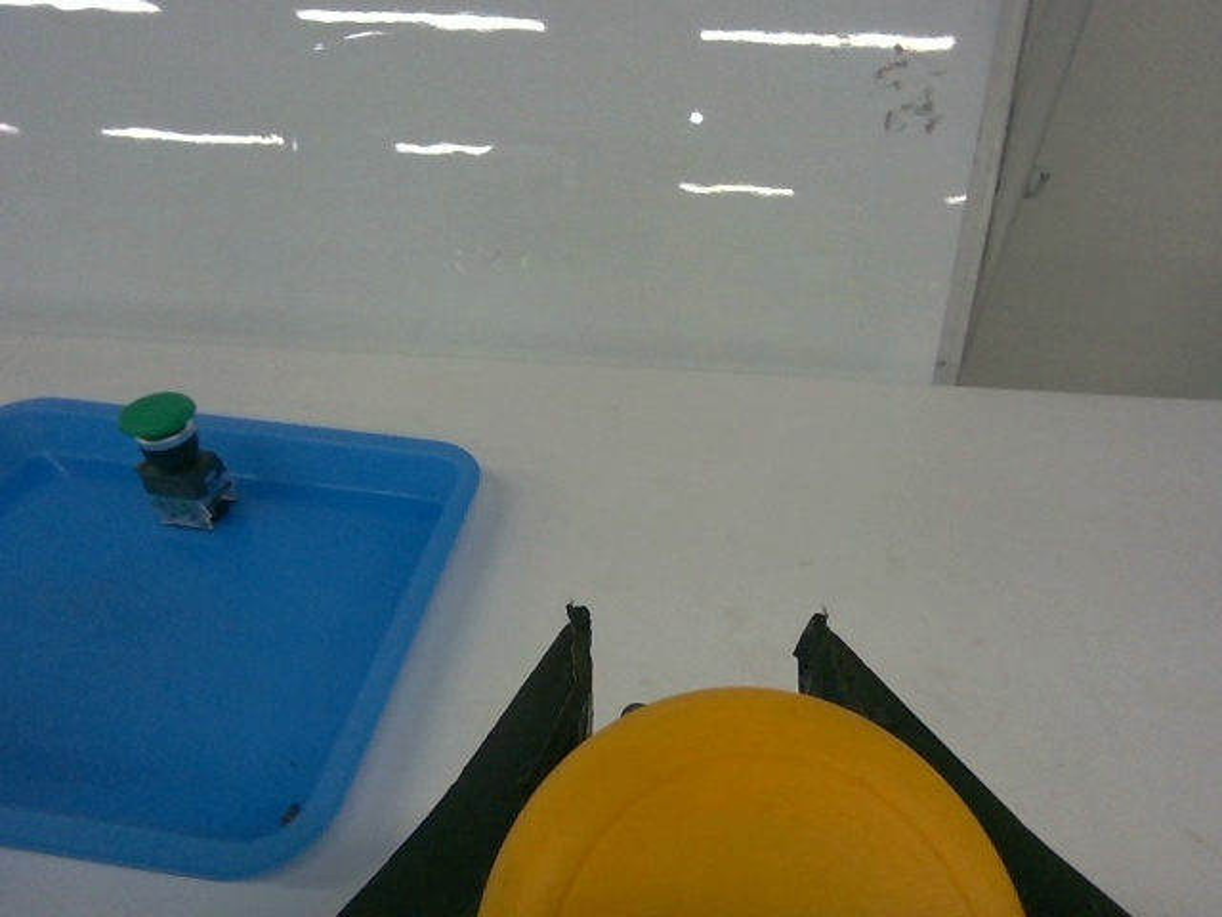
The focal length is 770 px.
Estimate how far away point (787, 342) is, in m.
0.618
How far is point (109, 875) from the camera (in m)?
0.304
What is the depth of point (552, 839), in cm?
6.5
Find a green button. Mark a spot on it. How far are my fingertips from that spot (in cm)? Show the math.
Where the fingertips would meet: pixel (694, 658), depth ≈ 10.1 cm
Green button: pixel (159, 415), depth ≈ 40.8 cm
Ahead = object depth - fingertip depth = 40.8 - 10.1 = 30.7 cm
Right of the fingertips ≈ -25.7 cm
Down from the fingertips ≈ -6.0 cm
Total distance = √(ahead² + right² + down²) = √(30.7² + (-25.7)² + (-6.0)²) = 40.5 cm
